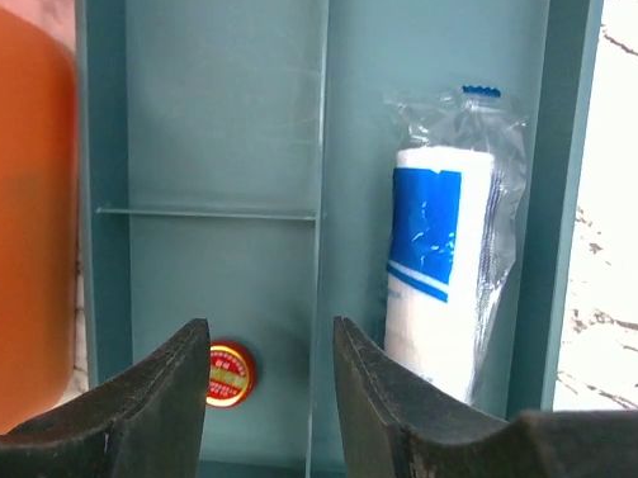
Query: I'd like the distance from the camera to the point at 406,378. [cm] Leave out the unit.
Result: 9.5
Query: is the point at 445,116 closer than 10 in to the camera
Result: yes
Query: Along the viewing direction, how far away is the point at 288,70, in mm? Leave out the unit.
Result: 179
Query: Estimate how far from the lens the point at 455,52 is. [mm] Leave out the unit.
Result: 176
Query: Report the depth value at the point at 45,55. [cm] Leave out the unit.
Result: 15.2
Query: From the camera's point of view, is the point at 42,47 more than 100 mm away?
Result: yes
